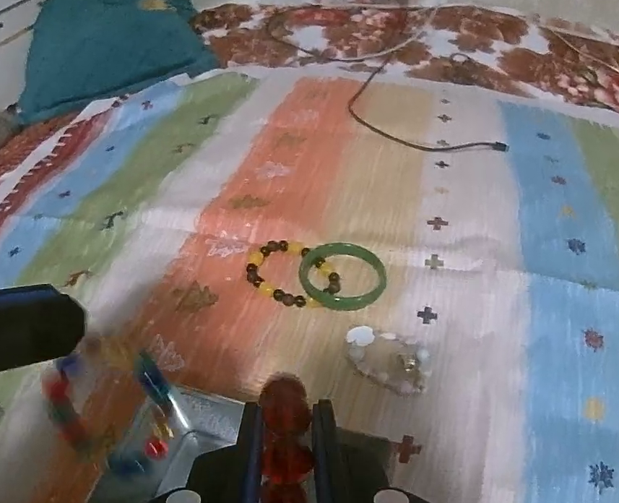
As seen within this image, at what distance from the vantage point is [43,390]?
0.974 ft

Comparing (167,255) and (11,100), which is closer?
(167,255)

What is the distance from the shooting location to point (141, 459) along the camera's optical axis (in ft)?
0.701

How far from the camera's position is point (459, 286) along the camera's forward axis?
1.160ft

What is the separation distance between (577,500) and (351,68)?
27.80 inches

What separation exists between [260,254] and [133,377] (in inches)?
6.24

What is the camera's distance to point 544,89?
662mm

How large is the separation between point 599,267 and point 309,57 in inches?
24.65

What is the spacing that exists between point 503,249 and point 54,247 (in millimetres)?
465

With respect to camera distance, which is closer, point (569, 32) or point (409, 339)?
point (409, 339)

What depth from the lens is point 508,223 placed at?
0.408m

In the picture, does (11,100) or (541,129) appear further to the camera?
(11,100)

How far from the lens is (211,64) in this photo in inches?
30.90

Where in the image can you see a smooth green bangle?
(342,277)

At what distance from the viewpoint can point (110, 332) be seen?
0.338 meters

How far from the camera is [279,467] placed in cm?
10.5

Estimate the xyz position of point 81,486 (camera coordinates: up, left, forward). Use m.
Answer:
(-0.152, 0.153, 0.237)

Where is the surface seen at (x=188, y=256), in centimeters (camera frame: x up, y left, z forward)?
(-0.4, 11.2, 40.1)
